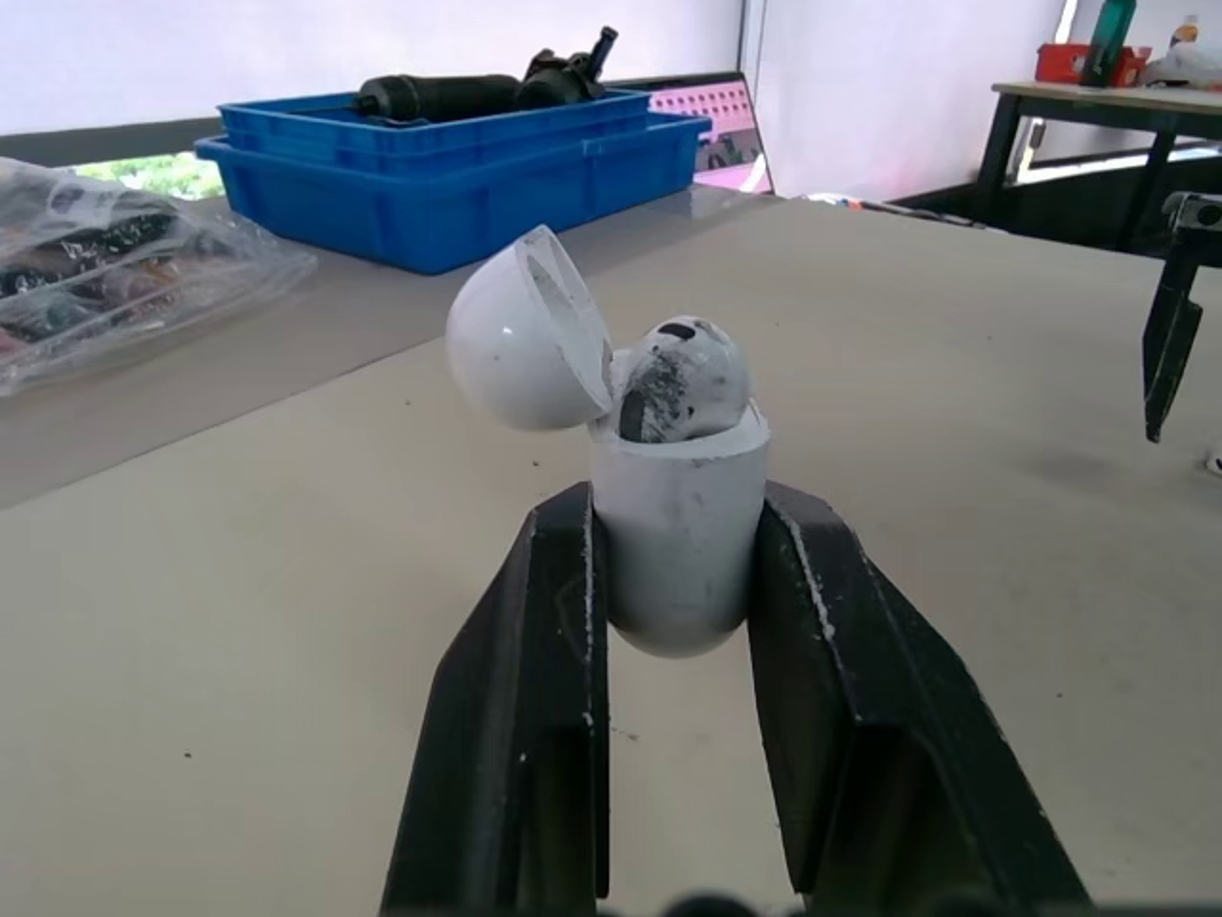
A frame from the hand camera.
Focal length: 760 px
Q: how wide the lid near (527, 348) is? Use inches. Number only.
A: 0.7
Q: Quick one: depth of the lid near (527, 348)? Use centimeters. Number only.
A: 7.2
